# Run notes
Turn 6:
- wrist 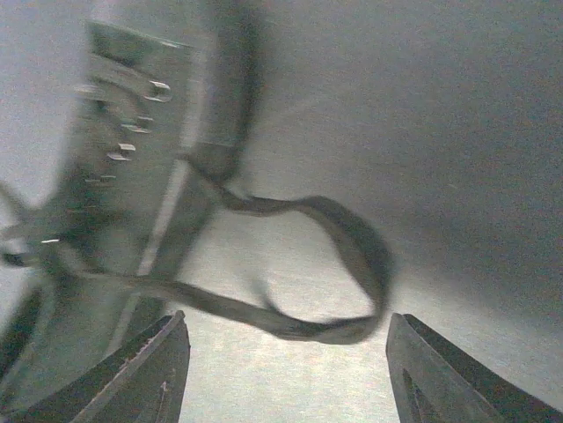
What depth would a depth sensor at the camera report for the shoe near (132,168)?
It's about 158 mm away.
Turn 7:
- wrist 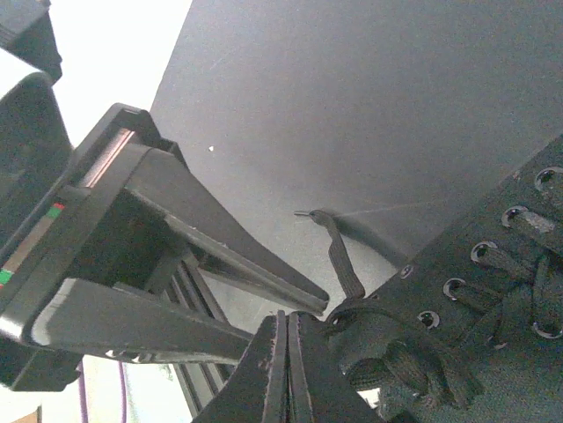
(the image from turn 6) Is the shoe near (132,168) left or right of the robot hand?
Left, I think.
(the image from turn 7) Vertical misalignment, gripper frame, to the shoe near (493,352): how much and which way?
I'd say 26 mm down.
